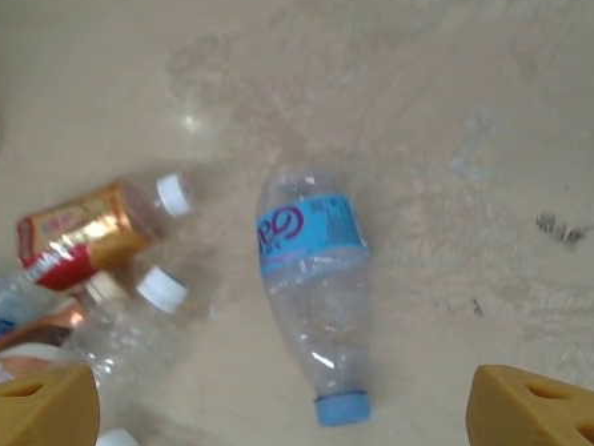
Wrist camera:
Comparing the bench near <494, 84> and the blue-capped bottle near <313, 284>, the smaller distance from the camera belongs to the blue-capped bottle.
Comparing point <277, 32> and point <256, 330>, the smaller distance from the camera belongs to point <256, 330>.
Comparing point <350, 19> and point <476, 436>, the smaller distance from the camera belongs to point <476, 436>.
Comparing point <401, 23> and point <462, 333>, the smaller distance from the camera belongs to point <462, 333>.
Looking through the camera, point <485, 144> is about 14.8 in away.
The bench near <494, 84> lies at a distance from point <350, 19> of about 5.4 in.
